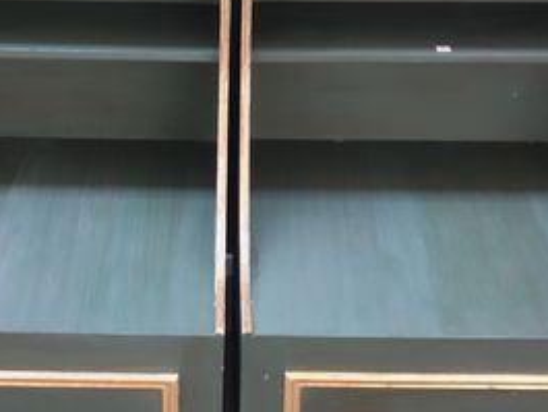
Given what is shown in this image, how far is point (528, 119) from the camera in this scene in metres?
1.88

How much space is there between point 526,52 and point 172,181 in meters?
0.50

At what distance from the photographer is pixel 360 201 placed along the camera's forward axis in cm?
174

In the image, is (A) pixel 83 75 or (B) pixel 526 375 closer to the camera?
(B) pixel 526 375

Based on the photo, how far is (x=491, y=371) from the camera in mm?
1541

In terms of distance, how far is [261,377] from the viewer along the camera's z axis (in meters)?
1.53

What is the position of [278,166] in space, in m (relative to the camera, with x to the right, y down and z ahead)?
(0.01, -0.06, 1.81)

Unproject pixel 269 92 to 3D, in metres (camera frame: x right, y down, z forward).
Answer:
(-0.01, -0.16, 1.83)

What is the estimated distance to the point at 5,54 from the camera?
5.23ft

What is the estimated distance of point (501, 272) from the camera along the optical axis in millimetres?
1623

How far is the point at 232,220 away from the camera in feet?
6.14

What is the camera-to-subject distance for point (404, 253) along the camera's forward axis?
1648 mm

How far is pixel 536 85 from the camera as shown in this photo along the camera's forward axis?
185cm

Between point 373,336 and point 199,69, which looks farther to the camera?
point 199,69

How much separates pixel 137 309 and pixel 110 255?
11 centimetres

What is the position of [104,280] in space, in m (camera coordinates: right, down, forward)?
(-0.21, 0.09, 1.57)

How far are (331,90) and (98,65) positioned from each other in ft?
1.10

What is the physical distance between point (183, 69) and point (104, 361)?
486 mm

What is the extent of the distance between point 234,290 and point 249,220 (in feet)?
0.94

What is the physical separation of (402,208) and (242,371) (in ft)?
1.16
